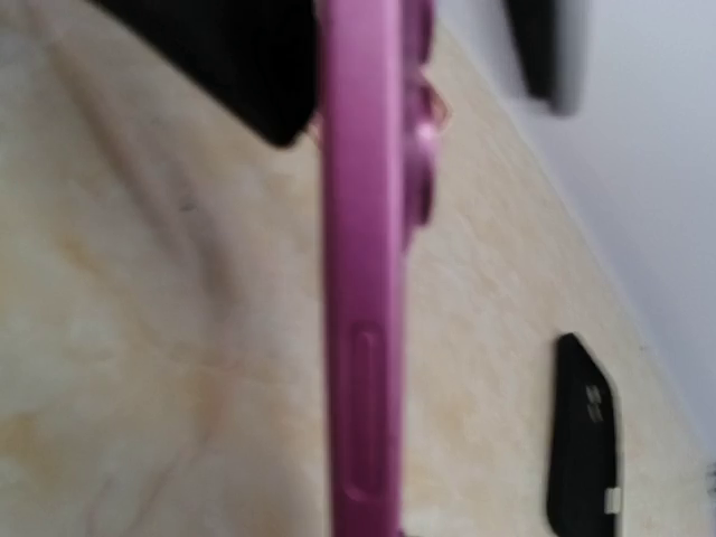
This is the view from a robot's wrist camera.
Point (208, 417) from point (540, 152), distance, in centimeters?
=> ~49.5 cm.
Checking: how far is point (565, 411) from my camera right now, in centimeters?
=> ~34.4 cm.
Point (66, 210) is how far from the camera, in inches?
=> ~6.4 in.
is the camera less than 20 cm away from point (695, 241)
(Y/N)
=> N.
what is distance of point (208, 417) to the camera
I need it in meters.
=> ~0.171 m.
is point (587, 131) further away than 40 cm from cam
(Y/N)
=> Y.
